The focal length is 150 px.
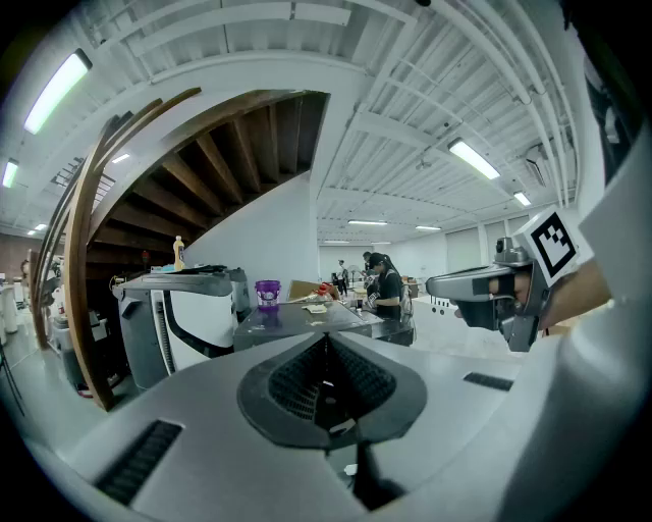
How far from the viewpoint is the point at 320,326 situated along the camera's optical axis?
642mm

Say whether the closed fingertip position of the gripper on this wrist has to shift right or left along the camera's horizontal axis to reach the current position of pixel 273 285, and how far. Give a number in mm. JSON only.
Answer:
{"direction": "left", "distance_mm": 337}

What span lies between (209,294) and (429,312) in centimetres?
343.5

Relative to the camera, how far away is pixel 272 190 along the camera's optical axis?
6.344 ft

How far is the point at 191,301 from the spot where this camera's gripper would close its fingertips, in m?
0.829

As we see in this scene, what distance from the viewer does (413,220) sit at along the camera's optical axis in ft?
15.284

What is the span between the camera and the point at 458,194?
2789mm

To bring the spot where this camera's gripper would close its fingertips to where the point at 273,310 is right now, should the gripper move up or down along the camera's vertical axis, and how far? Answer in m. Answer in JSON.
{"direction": "down", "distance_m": 0.266}

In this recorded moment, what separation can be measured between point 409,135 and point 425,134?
0.323 meters

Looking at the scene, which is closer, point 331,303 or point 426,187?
point 331,303

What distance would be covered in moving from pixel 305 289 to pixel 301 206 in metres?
1.137

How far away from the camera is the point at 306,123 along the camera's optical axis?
130.0 cm

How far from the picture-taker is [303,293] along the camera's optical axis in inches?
62.33

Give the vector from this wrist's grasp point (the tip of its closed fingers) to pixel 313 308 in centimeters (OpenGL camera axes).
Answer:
(-8.1, -24.2, -76.9)

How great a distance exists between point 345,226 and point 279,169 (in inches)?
122.76

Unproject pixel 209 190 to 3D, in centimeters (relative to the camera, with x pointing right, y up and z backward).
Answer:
(-117.9, 69.1, -127.5)

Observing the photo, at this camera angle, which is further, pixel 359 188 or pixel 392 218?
pixel 392 218

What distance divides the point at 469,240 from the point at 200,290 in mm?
6940

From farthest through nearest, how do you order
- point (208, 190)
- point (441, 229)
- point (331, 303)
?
1. point (441, 229)
2. point (208, 190)
3. point (331, 303)

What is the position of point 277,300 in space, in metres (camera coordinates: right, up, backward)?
(-0.311, -0.273, -0.957)

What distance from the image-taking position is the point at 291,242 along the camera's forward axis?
6.585 feet

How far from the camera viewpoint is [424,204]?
339.9 cm

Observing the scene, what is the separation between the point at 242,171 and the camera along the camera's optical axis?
135.8 centimetres

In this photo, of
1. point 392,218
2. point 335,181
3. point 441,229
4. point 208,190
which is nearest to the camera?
point 208,190

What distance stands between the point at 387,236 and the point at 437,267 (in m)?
2.400

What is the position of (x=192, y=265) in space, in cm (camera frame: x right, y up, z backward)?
(-174.3, -9.7, -164.6)

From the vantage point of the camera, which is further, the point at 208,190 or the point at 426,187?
the point at 426,187
